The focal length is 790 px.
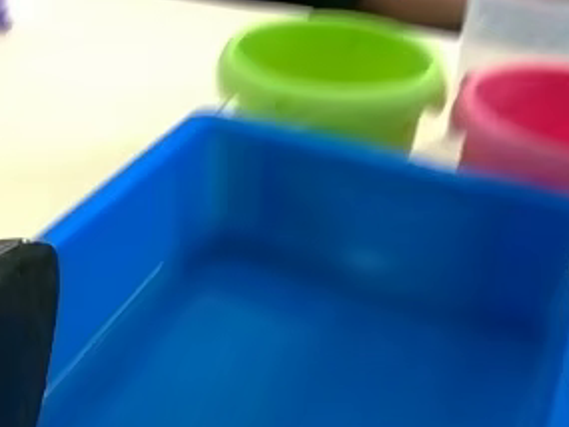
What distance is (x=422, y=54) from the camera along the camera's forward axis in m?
0.432

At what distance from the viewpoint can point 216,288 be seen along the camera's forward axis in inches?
14.49

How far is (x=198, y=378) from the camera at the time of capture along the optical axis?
314 mm

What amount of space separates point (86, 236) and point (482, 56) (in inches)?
12.64

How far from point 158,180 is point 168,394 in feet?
0.292

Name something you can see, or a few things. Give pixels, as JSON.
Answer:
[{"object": "clear cup", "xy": [548, 12]}]

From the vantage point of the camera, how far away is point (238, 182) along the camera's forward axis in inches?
14.59

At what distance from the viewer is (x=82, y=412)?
0.962ft

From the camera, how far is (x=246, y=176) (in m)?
0.368

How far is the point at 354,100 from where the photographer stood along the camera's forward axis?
370 mm

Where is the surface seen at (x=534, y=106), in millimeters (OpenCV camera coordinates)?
(134, -56, 434)

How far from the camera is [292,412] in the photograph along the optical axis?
0.299 metres

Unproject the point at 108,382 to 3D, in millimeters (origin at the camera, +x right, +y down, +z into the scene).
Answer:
(-71, 68, 308)

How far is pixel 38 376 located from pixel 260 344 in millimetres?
250
